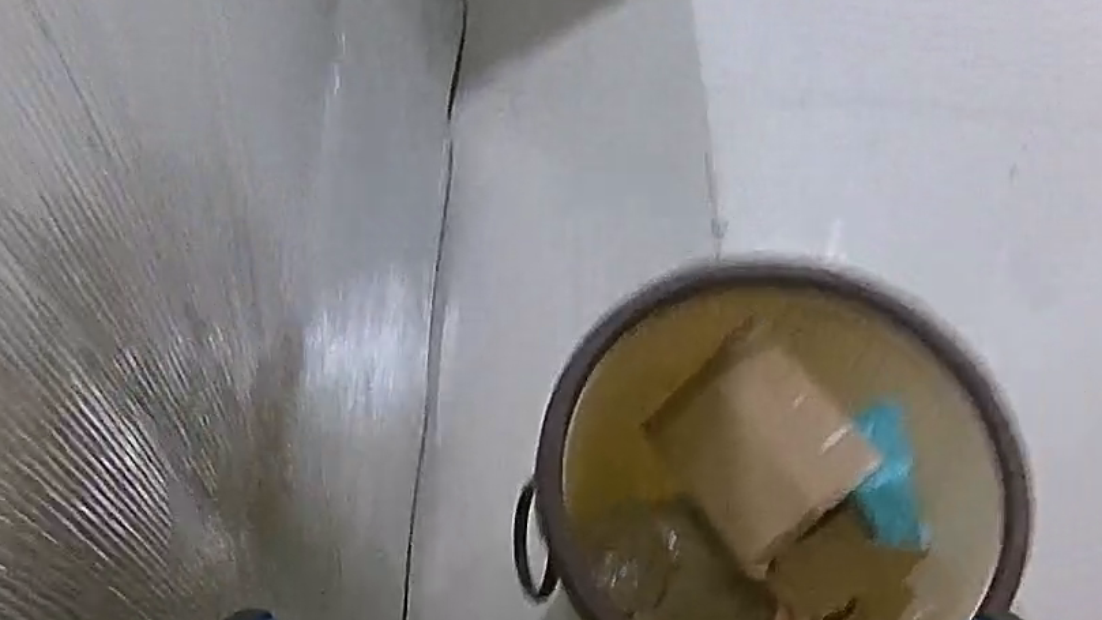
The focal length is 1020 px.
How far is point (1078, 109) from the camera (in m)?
1.034
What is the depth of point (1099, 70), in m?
1.075
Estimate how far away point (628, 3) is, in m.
1.038
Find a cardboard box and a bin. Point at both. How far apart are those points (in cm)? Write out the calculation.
Cardboard box: at (751, 438), depth: about 54.5 cm
Bin: at (865, 345), depth: about 57.6 cm
Gap in the image plane: about 8.7 cm
Depth gap = 57.6 - 54.5 = 3.1 cm
Straight-line distance = sqrt(gap in the image plane^2 + depth gap^2) = sqrt(8.7^2 + 3.1^2) = 9.2 cm
